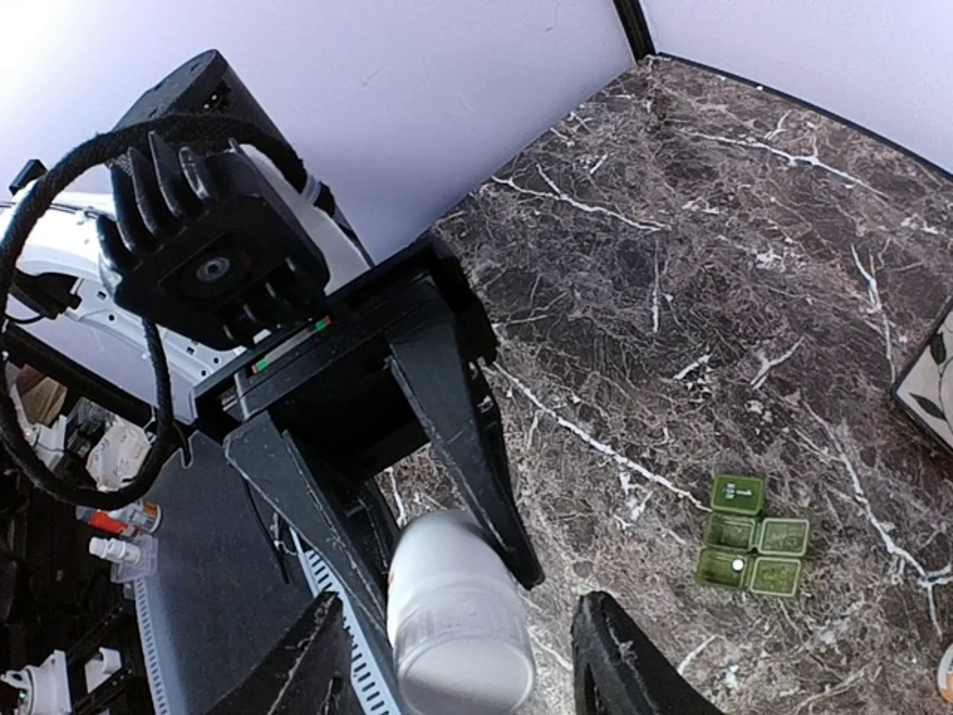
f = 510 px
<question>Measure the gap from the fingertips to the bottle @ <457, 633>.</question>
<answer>It's 6 mm.</answer>
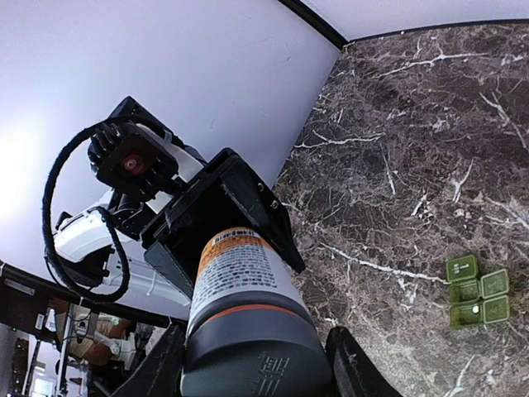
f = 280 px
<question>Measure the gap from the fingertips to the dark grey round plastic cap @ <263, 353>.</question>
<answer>It's 20 mm.</answer>
